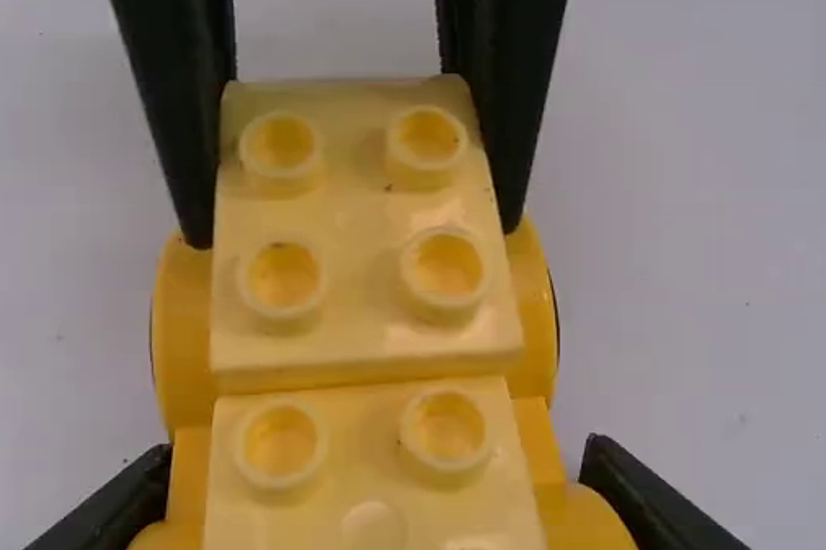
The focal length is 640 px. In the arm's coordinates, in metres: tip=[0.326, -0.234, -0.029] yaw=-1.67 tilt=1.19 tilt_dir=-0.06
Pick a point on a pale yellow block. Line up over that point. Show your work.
Pale yellow block: at (337, 519)
Spot straight below the gripper: (381, 475)
Offset right in the picture ≈ -0.001 m
Offset up in the picture ≈ -0.016 m
Picture right, in the arm's axes = (cos(yaw), sin(yaw)) = (cos(-1.67), sin(-1.67)) = (-0.099, -0.995)
Picture up, in the arm's axes = (-sin(yaw), cos(yaw)) = (0.995, -0.099)
Move = offset right · picture right + offset up · picture up = -0.001 · (-0.099, -0.995) + (-0.016) · (0.995, -0.099) = (-0.016, 0.003) m
New position = tip + move = (0.326, -0.234) + (-0.016, 0.003) = (0.310, -0.231) m
Length of the move = √((-0.016)² + 0.003²) = 0.016 m
Lined up to begin with (within 0.02 m)? 0.016 < 0.02, so yes
